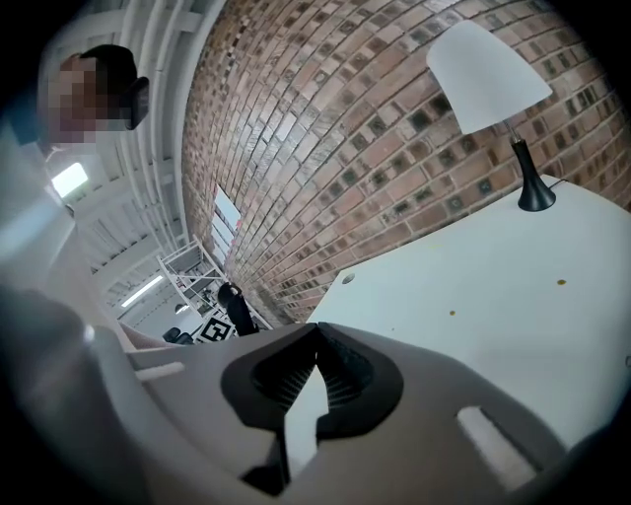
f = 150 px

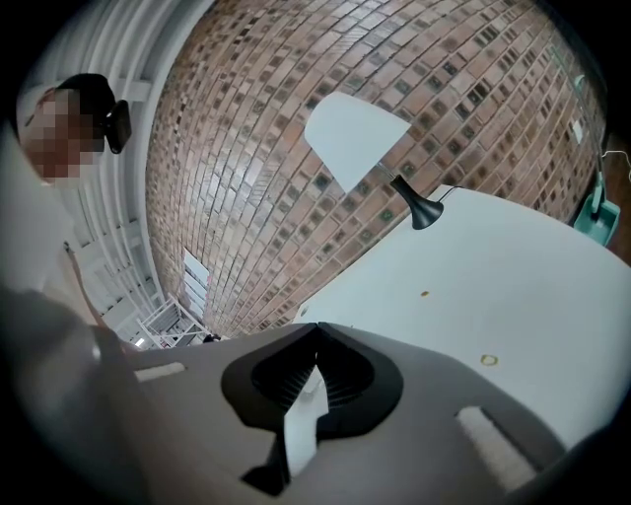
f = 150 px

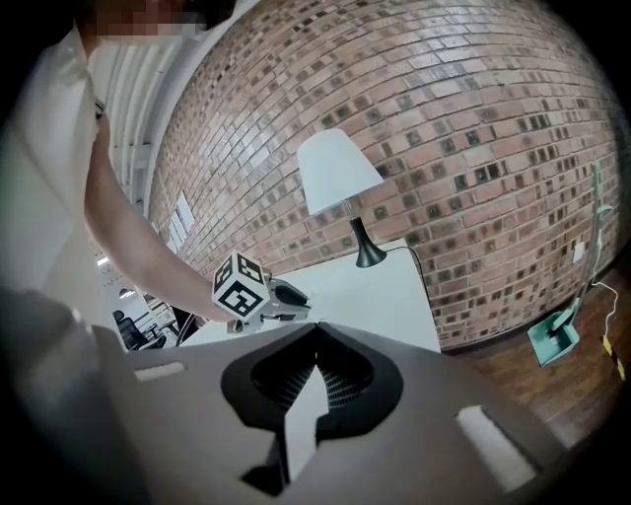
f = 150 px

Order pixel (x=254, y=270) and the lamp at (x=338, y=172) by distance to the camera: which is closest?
Pixel (x=254, y=270) is closer to the camera.
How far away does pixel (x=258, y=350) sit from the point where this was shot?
About 6.4 cm.
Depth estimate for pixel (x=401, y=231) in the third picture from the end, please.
Roughly 45.3 cm.
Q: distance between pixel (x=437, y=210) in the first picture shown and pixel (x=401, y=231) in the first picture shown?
It's about 12.9 cm.
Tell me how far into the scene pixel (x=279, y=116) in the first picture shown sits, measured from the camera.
The depth is 44.1 cm.
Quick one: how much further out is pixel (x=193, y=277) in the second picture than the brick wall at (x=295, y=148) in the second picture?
About 62.9 cm further away.
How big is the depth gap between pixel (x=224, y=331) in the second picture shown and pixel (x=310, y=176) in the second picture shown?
The gap is 98.6 cm.
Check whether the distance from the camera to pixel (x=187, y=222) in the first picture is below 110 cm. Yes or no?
no
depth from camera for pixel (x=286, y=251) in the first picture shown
I'd estimate 83.6 cm.
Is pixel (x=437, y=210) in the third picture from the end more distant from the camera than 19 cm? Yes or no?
yes
